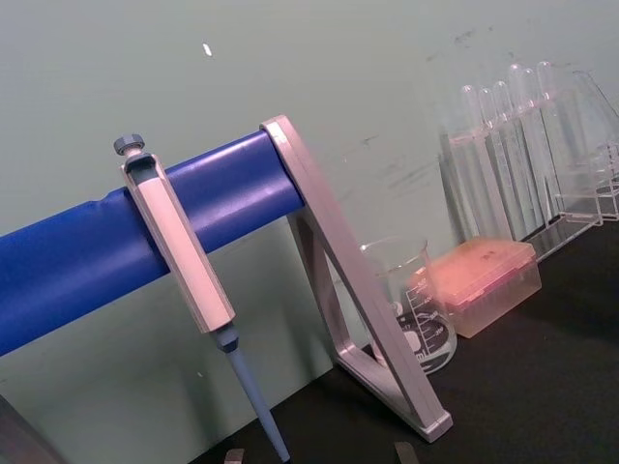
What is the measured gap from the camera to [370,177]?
515mm

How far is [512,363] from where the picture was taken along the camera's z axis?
0.392 meters

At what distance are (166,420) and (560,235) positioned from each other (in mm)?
608

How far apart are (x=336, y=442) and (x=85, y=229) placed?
0.311 m

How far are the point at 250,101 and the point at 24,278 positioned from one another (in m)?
0.303

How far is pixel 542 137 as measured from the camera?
1.960 feet

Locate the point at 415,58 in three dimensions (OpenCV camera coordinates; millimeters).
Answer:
(145, -233, 528)

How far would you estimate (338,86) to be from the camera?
488mm

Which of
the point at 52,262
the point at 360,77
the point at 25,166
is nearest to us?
the point at 52,262

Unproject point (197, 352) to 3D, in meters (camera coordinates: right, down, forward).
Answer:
(-0.130, 0.146, 0.438)

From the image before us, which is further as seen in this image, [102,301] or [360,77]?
[360,77]

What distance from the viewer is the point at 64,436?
391 millimetres

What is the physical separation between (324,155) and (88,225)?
308mm

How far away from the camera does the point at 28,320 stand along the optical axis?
0.739ft

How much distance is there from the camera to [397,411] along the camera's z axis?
1.212 feet

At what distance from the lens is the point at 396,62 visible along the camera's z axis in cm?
51.7

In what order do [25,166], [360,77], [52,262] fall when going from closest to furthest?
[52,262], [25,166], [360,77]

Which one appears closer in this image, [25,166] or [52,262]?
[52,262]

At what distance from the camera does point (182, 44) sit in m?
0.415

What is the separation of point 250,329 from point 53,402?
0.213 meters

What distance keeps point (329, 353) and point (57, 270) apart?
0.351 meters

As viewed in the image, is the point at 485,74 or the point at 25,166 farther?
the point at 485,74

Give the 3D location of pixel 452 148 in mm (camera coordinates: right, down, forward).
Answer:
(206, -113, 554)
